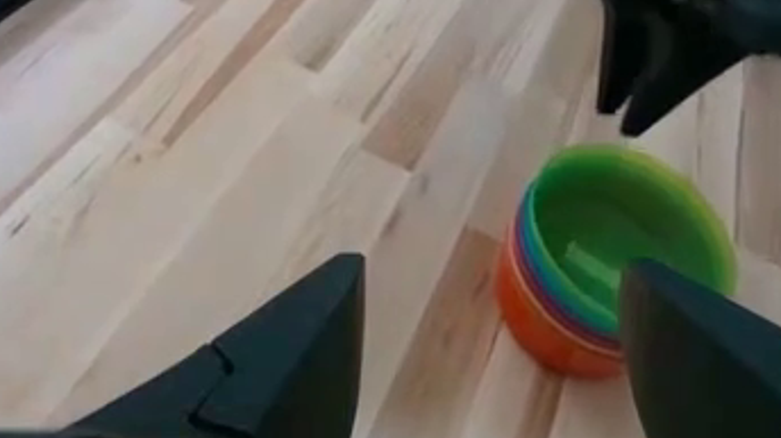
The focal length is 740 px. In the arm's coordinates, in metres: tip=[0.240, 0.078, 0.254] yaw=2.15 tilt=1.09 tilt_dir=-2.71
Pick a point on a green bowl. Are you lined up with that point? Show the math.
Green bowl: at (618, 214)
Spot straight below the gripper: below the image
Error right in the image: about 0.148 m
Error up in the image: about 0.191 m
Image right, in the arm's axes = (cos(yaw), sin(yaw)) = (cos(2.15), sin(2.15)) = (-0.547, 0.837)
Image up, in the arm's axes = (-sin(yaw), cos(yaw)) = (-0.837, -0.547)
Move = error right * image right + error up * image up = 0.148 * (-0.547, 0.837) + 0.191 * (-0.837, -0.547) = (-0.241, 0.019) m
New position = tip + move = (0.240, 0.078) + (-0.241, 0.019) = (-0.001, 0.097) m
Distance to move = sqrt((-0.241)^2 + 0.019^2) = 0.242 m
Lined up (within 0.02 m)? 0.242 >= 0.02, so no
